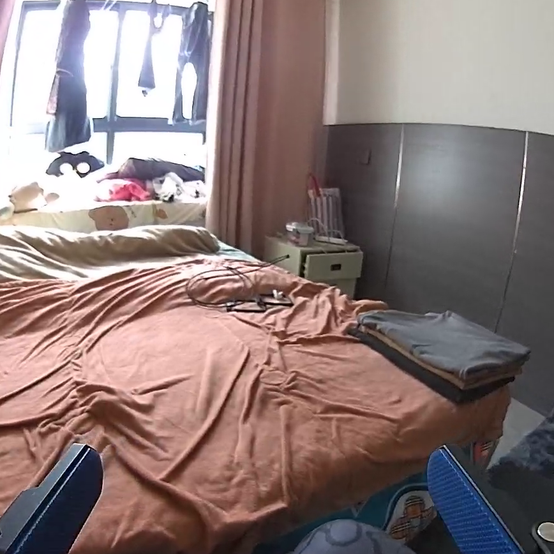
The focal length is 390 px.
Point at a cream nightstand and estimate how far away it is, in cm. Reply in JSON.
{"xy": [330, 264], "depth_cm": 198.4}
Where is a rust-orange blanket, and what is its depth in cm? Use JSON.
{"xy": [232, 428], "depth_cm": 55.2}
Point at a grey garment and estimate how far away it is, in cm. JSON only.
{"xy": [444, 341], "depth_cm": 78.5}
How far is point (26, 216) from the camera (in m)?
1.555
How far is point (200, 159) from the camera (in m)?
2.290
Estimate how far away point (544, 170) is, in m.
1.153
